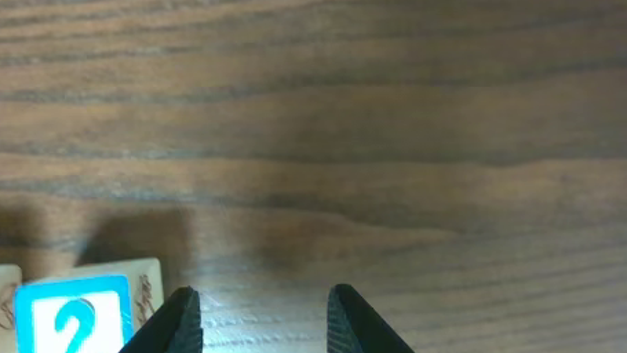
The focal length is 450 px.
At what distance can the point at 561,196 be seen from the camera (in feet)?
0.480

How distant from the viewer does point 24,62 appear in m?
0.136

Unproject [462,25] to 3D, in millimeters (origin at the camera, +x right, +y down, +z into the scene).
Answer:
(47, -48, 147)

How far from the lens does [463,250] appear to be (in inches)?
5.64

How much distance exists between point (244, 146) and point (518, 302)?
3.76 inches

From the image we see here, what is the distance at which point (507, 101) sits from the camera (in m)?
0.147

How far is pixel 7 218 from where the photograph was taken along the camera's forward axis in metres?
0.134

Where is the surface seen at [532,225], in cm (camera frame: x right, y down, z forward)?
(6.6, 1.5, 14.5)

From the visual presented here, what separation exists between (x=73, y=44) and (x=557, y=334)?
0.176 m

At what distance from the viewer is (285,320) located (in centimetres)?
13.8

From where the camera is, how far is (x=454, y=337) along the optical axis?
14.2 cm

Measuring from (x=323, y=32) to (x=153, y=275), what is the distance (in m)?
0.092

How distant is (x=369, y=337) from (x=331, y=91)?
0.087m

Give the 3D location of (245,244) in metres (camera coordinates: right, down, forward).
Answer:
(-0.021, 0.021, 0.139)

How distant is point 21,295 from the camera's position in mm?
104

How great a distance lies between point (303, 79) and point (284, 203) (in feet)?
0.131

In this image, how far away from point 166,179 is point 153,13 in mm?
56

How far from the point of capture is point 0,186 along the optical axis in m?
0.134
